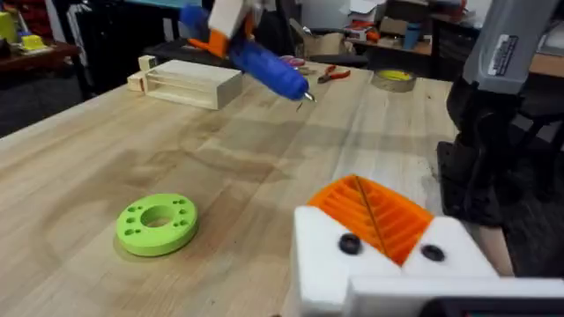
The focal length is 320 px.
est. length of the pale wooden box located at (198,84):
21 centimeters.
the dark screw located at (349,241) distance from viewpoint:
12 centimeters.
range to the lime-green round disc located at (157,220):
39 centimeters.
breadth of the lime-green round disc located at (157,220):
9 centimeters.
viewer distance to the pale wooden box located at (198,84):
67 centimeters.
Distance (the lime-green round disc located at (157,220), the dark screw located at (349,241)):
32 centimeters.
